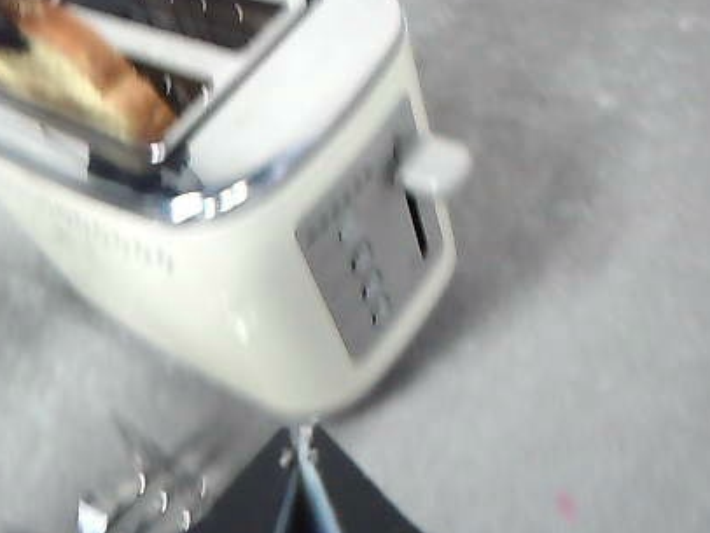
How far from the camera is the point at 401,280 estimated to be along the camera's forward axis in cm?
38.7

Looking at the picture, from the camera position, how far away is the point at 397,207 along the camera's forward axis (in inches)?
14.10

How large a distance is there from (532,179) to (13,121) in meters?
0.298

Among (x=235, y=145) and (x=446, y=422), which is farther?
(x=446, y=422)

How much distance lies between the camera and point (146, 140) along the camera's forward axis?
1.032ft

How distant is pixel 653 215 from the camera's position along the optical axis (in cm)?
45.5

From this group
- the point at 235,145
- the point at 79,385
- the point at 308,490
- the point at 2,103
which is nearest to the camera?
the point at 308,490

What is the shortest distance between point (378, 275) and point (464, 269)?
10.9 centimetres

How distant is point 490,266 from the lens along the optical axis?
18.07 inches

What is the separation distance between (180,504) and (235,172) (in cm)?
20.7

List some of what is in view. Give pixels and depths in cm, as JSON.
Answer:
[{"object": "toaster", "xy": [254, 228], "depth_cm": 29.8}]

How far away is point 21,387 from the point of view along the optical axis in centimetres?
48.5

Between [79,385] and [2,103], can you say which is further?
[79,385]

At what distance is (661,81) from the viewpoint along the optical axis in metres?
0.516

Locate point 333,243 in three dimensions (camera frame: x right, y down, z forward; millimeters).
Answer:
(-9, -10, 330)

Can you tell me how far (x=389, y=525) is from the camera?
94 mm

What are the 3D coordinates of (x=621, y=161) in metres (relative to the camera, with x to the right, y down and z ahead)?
(0.157, -0.062, 0.484)

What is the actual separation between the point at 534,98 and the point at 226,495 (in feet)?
1.555
